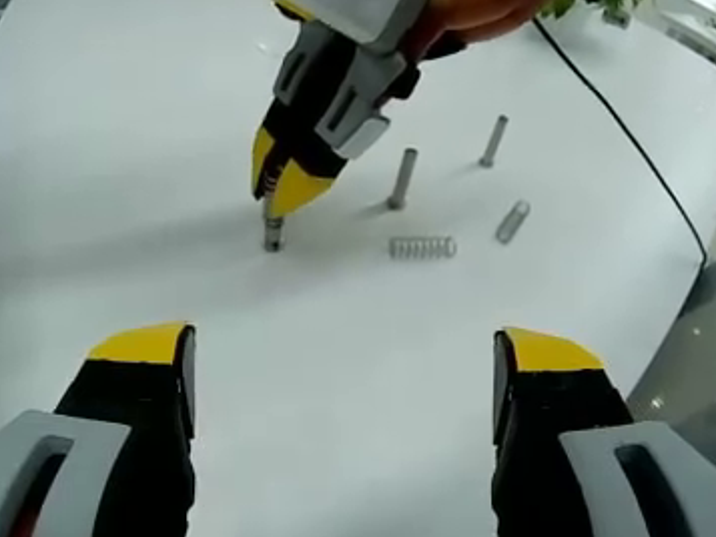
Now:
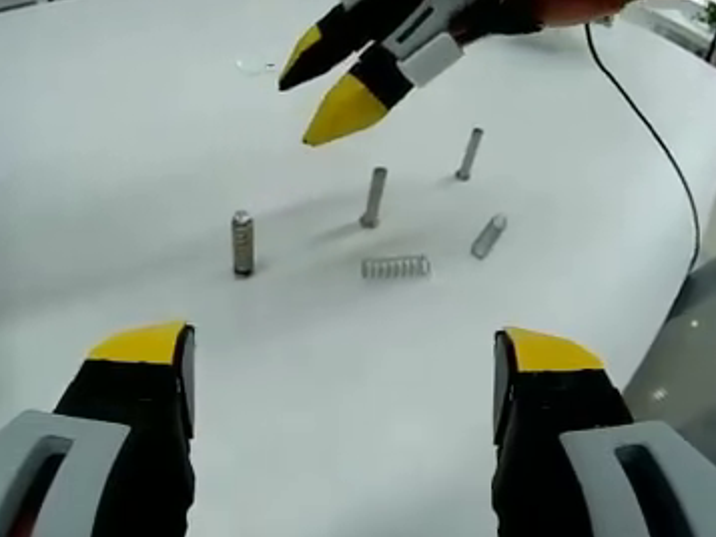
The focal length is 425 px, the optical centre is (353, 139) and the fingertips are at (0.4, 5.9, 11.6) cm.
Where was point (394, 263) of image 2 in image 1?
[421, 243]
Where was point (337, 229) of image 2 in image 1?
[364, 209]
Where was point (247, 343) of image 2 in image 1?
[270, 320]
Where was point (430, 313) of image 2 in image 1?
[449, 297]
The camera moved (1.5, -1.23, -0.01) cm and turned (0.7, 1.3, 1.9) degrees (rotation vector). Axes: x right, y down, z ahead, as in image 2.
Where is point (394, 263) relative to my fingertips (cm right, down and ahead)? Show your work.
Match in image 1: (421, 243)
Lens distortion: too large to triangulate
Depth ≈ 32.0 cm
Right of the camera ≈ 3.2 cm
Down from the camera ≈ 9.7 cm
Offset = (right, down, depth) - fingertips = (3.2, 9.7, 32.0) - (0.4, 5.9, 11.6) = (2.8, 3.8, 20.4) cm
Between the fingers? no
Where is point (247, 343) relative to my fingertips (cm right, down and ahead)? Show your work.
Match in image 1: (270, 320)
Lens distortion: too large to triangulate
Depth ≈ 25.1 cm
Right of the camera ≈ -7.0 cm
Down from the camera ≈ 13.5 cm
Offset = (right, down, depth) - fingertips = (-7.0, 13.5, 25.1) - (0.4, 5.9, 11.6) = (-7.4, 7.6, 13.5) cm
Between the fingers? no
